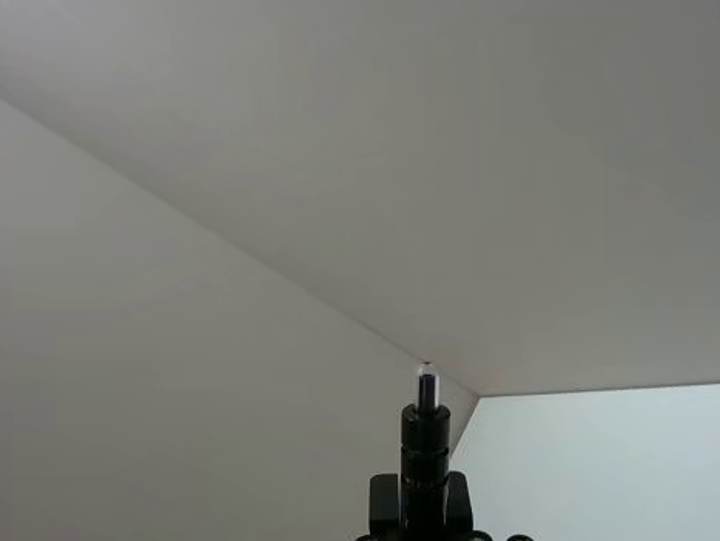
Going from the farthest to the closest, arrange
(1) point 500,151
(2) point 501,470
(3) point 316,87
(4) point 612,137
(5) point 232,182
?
(2) point 501,470 > (5) point 232,182 > (3) point 316,87 > (1) point 500,151 > (4) point 612,137

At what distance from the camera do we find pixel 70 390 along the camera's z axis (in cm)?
78.6

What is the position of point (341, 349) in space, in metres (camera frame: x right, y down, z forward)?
(-0.025, 0.114, 0.877)

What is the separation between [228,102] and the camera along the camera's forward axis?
1.590ft

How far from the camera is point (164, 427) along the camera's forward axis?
2.634ft

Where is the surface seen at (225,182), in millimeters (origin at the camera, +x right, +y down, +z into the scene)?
(-140, -91, 656)

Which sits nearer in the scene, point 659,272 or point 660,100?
point 660,100

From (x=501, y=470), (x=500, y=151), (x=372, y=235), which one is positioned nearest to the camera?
(x=500, y=151)

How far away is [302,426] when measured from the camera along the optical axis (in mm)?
844

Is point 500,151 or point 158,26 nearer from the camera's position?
point 500,151

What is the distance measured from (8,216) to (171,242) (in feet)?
0.658

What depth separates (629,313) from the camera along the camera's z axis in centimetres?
44.7

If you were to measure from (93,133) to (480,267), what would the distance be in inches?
19.90

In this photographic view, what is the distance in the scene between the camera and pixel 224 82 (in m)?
0.458

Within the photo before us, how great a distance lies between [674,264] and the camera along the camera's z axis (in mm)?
364

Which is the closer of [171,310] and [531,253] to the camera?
[531,253]

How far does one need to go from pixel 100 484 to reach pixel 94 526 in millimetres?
51

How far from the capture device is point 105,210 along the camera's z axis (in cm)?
84.2

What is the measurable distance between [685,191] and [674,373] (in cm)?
24.9

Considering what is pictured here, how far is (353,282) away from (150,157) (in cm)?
27.2

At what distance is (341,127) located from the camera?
1.395ft

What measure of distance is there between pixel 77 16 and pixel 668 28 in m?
0.435

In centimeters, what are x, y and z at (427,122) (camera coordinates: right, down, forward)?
(4.1, -8.7, 36.4)
